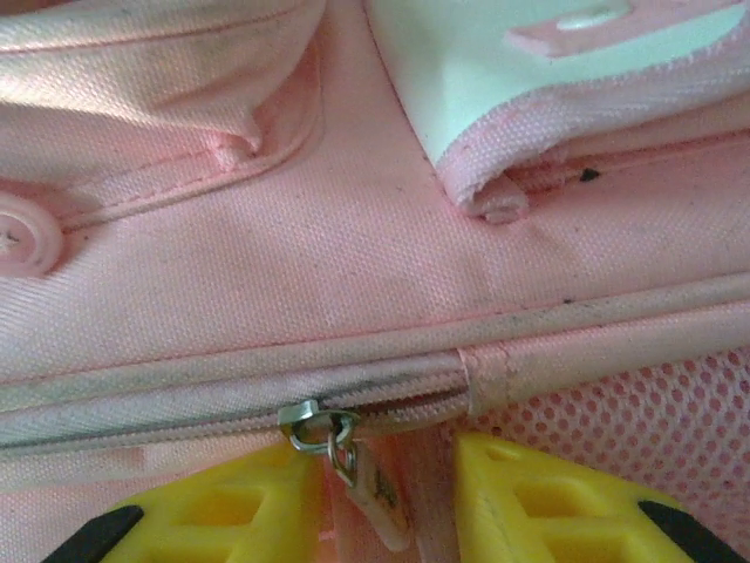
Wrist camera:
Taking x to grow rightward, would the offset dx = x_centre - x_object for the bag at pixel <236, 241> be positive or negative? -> positive
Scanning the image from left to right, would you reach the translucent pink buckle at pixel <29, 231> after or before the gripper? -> before
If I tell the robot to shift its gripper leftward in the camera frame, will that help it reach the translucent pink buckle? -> yes
